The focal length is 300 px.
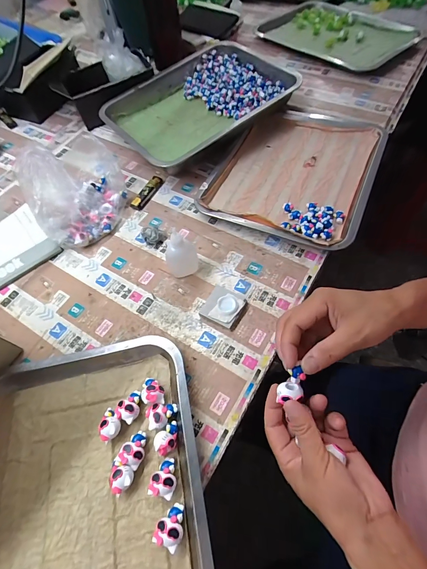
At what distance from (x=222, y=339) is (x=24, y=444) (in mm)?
260

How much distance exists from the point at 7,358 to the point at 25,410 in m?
0.072

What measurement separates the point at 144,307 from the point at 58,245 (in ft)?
0.613

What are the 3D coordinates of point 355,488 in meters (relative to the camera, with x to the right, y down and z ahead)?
(0.118, 0.169, 0.247)

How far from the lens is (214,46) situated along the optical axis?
2.000 feet

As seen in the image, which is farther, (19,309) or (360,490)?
(19,309)

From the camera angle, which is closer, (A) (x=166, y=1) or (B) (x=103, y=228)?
(B) (x=103, y=228)

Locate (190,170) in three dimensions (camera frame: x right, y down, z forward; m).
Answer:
(-0.043, -0.212, 0.553)

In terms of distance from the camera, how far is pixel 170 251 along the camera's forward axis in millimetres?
408

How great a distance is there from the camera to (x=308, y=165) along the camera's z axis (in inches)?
20.95

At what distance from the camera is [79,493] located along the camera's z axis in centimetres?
31.4

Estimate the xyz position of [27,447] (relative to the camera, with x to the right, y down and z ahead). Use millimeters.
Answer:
(-213, 187, 341)

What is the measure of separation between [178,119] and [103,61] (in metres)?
0.168

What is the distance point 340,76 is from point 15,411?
2.603ft

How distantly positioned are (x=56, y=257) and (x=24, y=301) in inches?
3.35

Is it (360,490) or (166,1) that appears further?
(166,1)

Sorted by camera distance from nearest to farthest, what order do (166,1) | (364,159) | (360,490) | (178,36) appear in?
(360,490) < (364,159) < (166,1) < (178,36)

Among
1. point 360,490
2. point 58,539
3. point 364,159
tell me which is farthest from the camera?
point 364,159

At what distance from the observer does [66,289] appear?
1.480 feet

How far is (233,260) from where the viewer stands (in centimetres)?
45.7

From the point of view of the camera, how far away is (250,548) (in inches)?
21.51

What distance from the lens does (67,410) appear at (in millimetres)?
358

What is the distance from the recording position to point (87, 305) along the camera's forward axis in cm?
43.5
